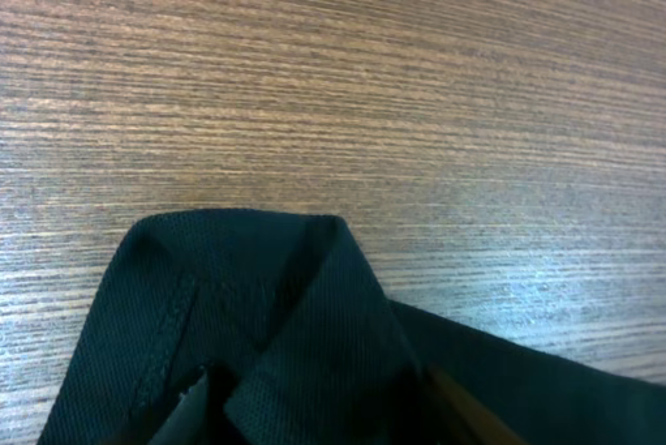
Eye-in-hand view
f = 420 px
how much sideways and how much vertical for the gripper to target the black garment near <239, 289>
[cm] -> left by 1.8 centimeters, then up by 1.7 centimeters
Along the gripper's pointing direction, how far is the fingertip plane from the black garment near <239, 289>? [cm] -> 1.3 centimeters
